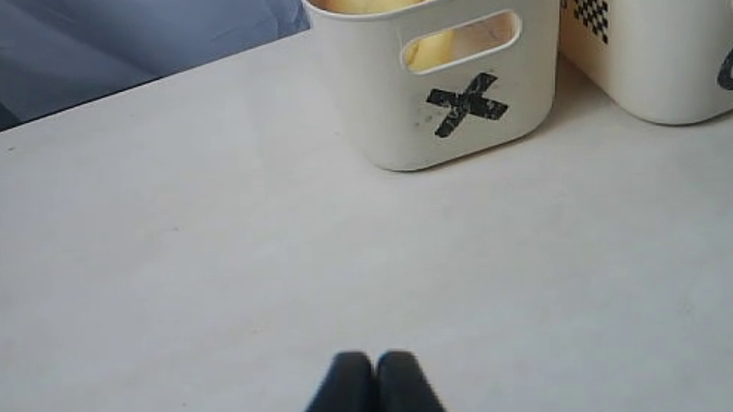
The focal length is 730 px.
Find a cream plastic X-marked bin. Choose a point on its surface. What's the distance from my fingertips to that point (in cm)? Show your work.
Where the fingertips would meet: pixel (379, 402), depth ≈ 12.0 cm
Cream plastic X-marked bin: pixel (408, 119), depth ≈ 49.7 cm
Forward = object depth - fingertip depth = 49.7 - 12.0 = 37.7 cm
Right of the fingertips ≈ 2.6 cm
Down from the fingertips ≈ -9.2 cm
Total distance = sqrt(forward^2 + right^2 + down^2) = sqrt(37.7^2 + 2.6^2 + (-9.2)^2) = 38.9 cm
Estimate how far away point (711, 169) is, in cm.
49.3
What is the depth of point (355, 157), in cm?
56.8
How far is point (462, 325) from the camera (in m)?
0.444
